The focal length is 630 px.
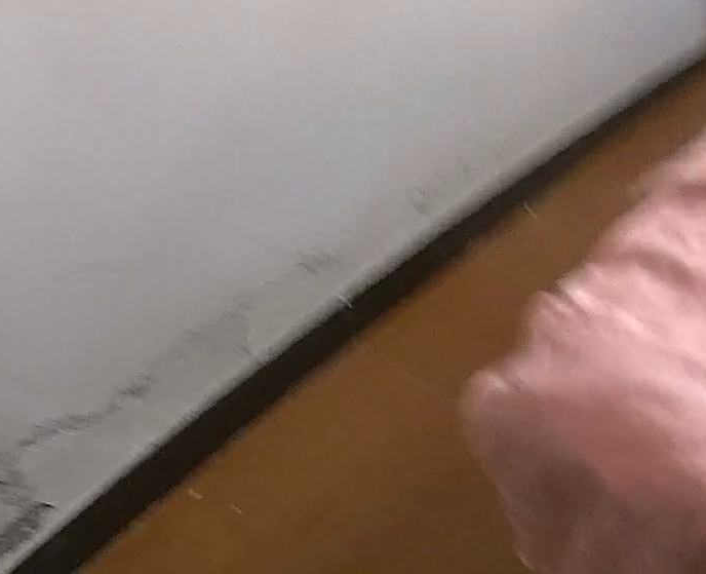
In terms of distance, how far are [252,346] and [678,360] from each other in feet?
2.443

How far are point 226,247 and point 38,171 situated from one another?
0.318m

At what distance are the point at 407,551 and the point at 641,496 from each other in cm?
50.5

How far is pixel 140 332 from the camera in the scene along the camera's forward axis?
2.925ft

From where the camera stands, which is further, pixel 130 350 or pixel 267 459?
pixel 267 459

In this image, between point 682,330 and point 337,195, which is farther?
point 337,195

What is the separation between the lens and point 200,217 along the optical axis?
903mm

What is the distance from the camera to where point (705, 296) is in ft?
1.595

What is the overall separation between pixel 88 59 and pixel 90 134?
0.101m

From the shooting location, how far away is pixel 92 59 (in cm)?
72.4

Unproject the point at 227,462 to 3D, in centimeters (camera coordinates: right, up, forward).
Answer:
(-21.1, -29.1, 101.1)

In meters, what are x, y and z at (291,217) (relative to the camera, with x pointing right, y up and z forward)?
(-0.096, 0.114, 1.012)

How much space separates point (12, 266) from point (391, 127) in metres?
0.661

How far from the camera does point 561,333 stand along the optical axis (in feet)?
1.590

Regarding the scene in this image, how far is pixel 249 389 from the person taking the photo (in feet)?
3.424

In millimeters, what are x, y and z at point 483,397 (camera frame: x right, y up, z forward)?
(104, -85, 486)

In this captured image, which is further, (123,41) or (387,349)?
(387,349)

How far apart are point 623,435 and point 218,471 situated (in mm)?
764

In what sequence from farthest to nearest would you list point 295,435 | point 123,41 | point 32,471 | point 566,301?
point 295,435, point 32,471, point 123,41, point 566,301

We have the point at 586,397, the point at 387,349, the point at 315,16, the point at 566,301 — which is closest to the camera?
the point at 586,397

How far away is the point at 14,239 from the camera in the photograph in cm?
72.7

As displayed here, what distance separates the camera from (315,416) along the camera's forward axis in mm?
1049

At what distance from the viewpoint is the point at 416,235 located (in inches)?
47.85
